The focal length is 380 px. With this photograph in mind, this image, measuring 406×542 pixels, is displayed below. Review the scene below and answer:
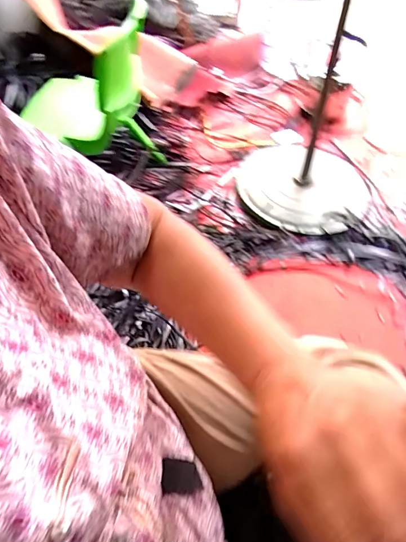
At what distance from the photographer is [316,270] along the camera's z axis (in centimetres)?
113.7

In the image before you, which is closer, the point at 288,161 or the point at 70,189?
the point at 70,189

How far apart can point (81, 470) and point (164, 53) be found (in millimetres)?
1851

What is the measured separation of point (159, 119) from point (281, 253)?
82.8 cm

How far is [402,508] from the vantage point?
15.8 cm

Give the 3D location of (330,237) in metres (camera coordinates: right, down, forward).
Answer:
(0.403, -0.106, 1.200)

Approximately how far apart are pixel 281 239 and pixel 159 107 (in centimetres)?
85.5

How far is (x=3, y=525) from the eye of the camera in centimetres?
15.3

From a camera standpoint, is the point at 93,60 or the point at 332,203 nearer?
the point at 332,203

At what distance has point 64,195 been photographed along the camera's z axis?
0.263 metres

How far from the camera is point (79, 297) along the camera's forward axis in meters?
0.297

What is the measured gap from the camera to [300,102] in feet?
5.698

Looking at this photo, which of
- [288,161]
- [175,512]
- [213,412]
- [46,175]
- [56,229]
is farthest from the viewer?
[288,161]

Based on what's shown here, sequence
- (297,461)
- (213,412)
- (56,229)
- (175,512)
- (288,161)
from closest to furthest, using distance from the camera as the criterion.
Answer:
(297,461) < (56,229) < (175,512) < (213,412) < (288,161)

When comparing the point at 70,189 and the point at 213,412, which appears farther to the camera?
the point at 213,412

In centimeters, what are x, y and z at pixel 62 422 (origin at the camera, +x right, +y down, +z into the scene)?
(-7.6, 8.2, 20.5)

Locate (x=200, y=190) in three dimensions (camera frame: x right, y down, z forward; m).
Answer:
(-0.009, -0.281, 1.330)

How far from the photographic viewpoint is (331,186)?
4.398 ft

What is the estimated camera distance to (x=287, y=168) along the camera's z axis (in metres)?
1.342

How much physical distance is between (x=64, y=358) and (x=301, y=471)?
0.156 meters

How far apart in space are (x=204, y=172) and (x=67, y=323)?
1.209 m

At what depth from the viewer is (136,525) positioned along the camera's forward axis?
23.8 centimetres

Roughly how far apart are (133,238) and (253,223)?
92.2cm
